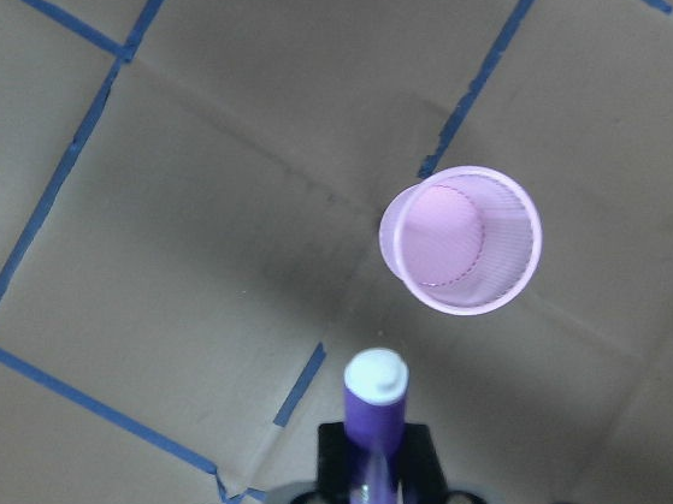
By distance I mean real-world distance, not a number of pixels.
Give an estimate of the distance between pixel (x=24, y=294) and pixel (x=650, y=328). 491 mm
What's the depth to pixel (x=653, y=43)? 428 mm
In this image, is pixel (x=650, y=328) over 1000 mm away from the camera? nope
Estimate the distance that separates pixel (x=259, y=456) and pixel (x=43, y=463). 168 mm
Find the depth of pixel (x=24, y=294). 424 mm
